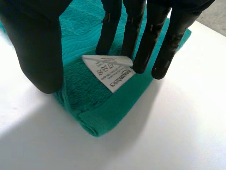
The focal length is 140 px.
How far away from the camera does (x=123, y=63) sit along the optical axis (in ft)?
0.553

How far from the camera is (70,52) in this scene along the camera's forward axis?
16.6 centimetres

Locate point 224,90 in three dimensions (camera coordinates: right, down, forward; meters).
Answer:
(0.197, 0.012, 0.241)

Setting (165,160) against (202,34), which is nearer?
(165,160)

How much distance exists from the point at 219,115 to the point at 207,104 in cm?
2.1

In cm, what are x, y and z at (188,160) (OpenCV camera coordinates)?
(7.9, 7.9, 14.2)

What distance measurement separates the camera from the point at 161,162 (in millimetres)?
131

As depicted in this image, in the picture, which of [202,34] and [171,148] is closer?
[171,148]

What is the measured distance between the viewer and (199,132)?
167 millimetres

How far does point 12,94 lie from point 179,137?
0.567ft

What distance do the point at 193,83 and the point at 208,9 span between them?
486 millimetres

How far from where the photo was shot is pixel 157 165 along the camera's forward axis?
12.9 centimetres

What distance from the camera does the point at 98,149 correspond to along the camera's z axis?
0.387 ft

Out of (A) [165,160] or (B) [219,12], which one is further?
(B) [219,12]

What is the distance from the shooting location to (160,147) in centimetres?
14.0

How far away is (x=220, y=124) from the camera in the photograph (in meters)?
0.187

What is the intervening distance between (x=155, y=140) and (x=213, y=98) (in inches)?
5.55
